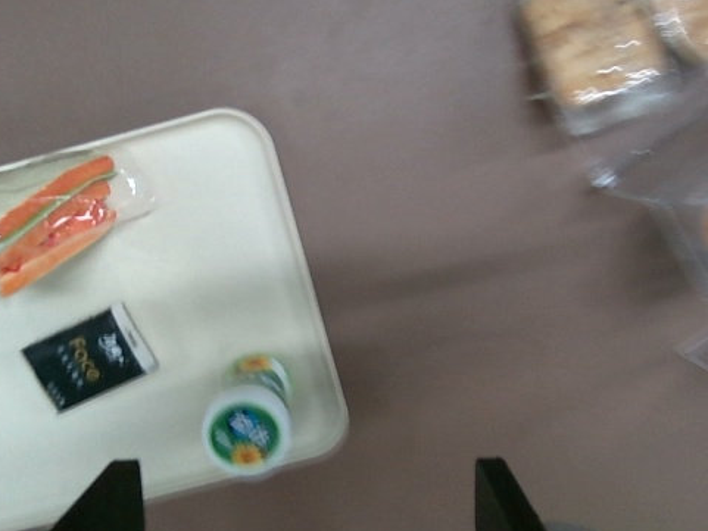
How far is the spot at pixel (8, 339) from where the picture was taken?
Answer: 0.418 m from the camera.
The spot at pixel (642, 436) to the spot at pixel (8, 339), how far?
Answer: About 0.502 m.
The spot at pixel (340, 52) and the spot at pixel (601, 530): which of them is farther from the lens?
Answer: the spot at pixel (601, 530)
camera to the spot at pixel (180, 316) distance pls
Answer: I'd say 0.421 m.
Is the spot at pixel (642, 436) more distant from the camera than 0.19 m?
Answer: Yes.
